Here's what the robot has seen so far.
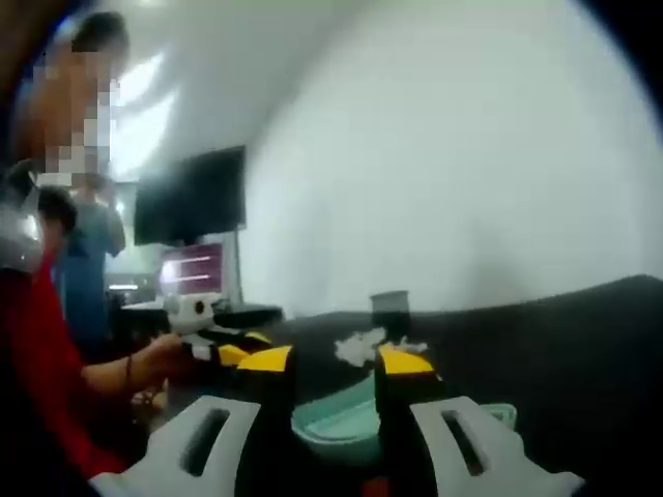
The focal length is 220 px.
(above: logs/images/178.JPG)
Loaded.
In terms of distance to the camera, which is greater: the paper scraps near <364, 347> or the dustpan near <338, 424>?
The paper scraps.
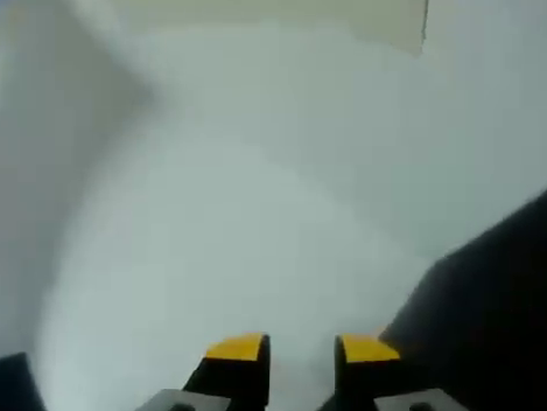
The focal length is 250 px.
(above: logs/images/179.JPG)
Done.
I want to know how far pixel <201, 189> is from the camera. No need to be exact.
34 inches.
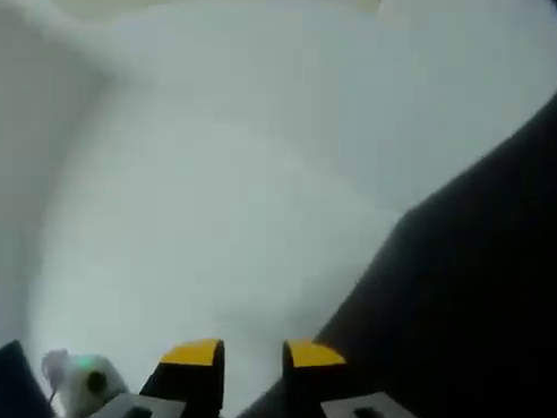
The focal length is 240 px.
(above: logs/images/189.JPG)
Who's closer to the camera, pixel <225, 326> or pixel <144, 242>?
Pixel <225, 326>.
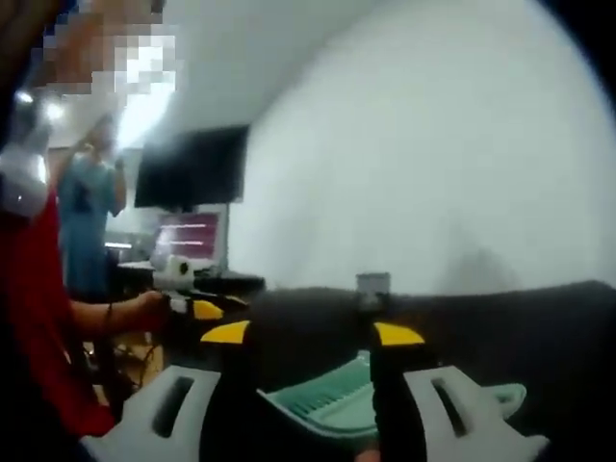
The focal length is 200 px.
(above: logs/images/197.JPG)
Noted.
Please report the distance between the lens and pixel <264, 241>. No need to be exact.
64 inches.
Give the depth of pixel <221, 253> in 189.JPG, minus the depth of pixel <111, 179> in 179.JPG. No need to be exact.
-17 inches.
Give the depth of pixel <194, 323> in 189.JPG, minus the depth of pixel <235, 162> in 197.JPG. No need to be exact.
-6 inches.
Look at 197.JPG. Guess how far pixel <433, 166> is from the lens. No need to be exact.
22 inches.
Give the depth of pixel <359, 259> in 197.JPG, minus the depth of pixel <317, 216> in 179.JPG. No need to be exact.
6 inches.
